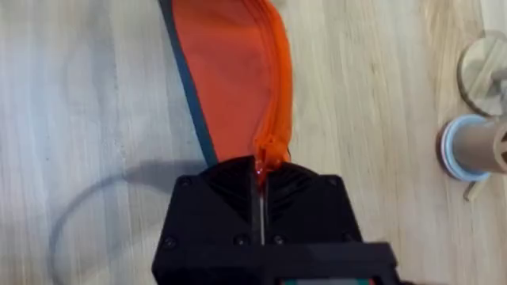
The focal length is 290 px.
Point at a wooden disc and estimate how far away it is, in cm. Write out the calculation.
Position in the image: (483, 60)
Endpoints: (482, 38), (482, 114)
Apparent span = 114 - 38 = 76 px
Real span: about 9.8 cm
Distance from the camera = focal length * real span / apparent span = 290 * 9.8 / 76 = 37.4 cm
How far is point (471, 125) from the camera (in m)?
0.338
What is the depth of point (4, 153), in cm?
26.0
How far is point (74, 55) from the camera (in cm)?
27.7
